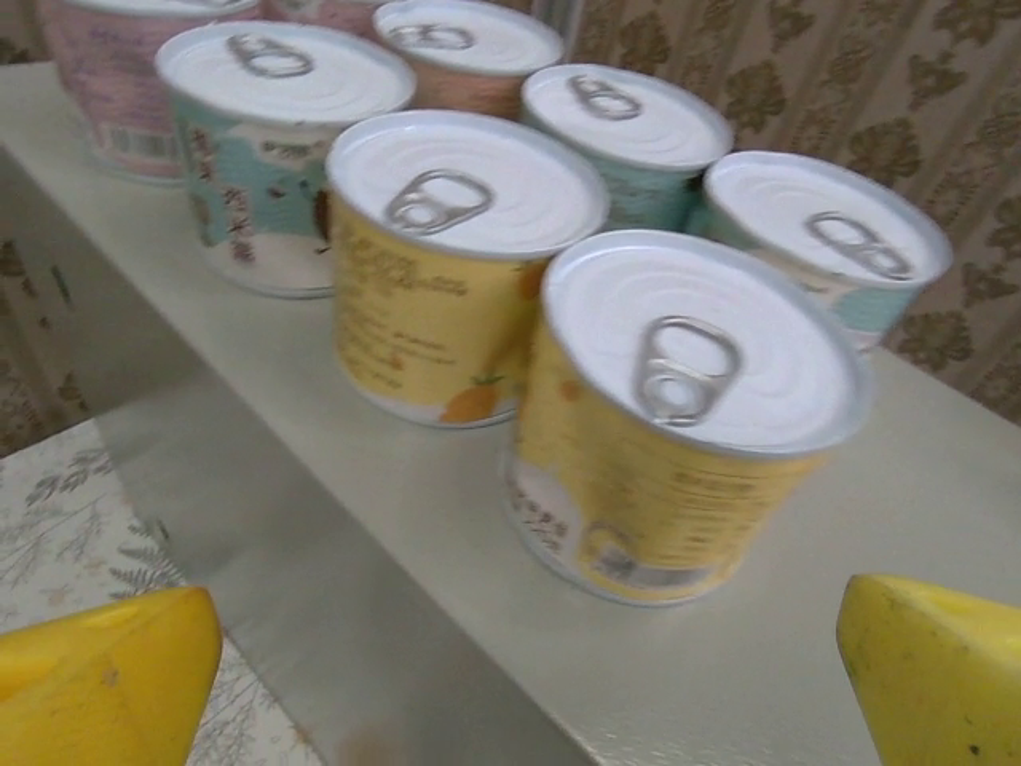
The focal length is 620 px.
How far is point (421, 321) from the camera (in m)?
0.16
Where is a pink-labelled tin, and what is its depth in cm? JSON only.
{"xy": [112, 39], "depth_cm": 20.5}
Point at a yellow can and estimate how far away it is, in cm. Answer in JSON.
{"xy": [693, 383], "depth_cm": 12.8}
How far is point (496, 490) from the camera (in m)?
0.17
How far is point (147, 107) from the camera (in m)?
0.22
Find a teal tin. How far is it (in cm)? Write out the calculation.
Position in the image: (650, 136)
Edge pixels: (523, 86), (692, 187)
Apparent span = √((692 - 523)² + (187 - 86)²) = 197 px
Real span ≈ 6.9 cm
Distance from the camera = focal length × real span / apparent span = 620 × 6.9 / 197 = 21.7 cm
